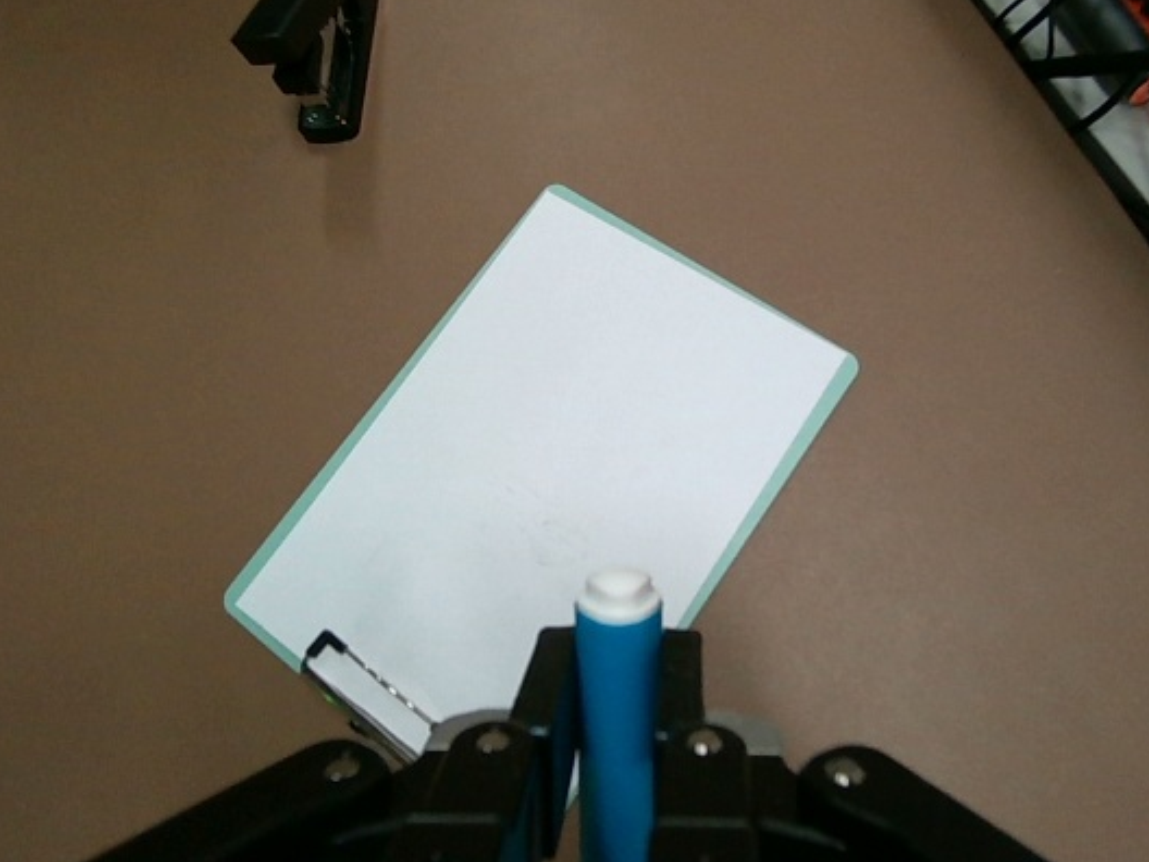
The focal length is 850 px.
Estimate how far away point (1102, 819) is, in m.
0.381
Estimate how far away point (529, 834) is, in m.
0.112
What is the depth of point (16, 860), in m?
0.431
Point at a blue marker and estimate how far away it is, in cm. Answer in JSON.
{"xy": [619, 604], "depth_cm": 14.7}
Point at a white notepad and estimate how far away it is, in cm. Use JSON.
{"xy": [603, 408], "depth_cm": 47.1}
